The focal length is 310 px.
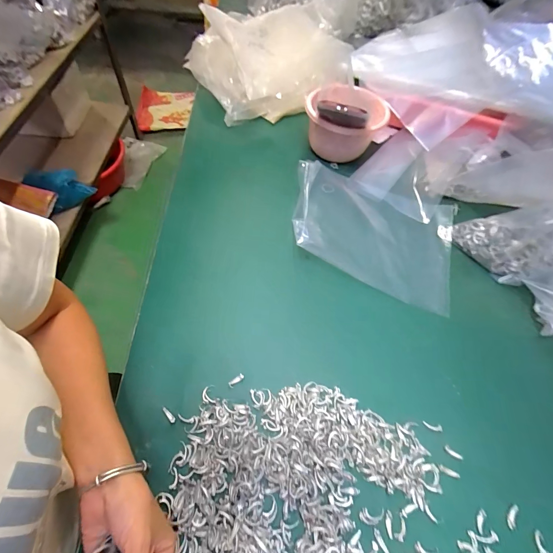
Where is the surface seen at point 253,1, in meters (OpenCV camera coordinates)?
(-0.082, -0.868, 1.014)

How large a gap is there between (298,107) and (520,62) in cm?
41.6

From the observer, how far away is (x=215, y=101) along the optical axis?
2.236 feet

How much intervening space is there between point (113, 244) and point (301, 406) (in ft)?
4.128

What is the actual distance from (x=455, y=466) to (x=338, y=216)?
1.233 feet

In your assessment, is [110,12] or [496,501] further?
[110,12]

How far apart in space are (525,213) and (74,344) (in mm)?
635

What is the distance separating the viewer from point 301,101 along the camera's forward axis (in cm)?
67.3

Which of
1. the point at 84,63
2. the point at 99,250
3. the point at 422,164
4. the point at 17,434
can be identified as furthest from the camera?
the point at 84,63

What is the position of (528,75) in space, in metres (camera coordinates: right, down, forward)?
(0.463, -0.373, 0.650)

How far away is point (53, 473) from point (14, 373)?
0.074 m

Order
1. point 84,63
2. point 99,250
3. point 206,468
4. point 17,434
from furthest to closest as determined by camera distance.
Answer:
point 84,63 → point 99,250 → point 206,468 → point 17,434

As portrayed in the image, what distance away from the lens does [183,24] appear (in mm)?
2129

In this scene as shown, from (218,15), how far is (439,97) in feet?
1.438

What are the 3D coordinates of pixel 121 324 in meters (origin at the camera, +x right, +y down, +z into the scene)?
(-0.650, 0.199, 1.216)

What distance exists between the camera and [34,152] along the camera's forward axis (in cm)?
130.3

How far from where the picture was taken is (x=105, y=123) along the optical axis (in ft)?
4.643

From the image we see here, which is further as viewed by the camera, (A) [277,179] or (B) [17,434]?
(A) [277,179]

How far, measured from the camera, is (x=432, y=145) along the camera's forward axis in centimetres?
61.0

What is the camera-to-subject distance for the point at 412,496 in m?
0.333

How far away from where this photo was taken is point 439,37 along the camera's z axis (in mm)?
672

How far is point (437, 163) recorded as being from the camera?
1.975 ft

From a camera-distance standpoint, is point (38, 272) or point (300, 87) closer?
point (38, 272)
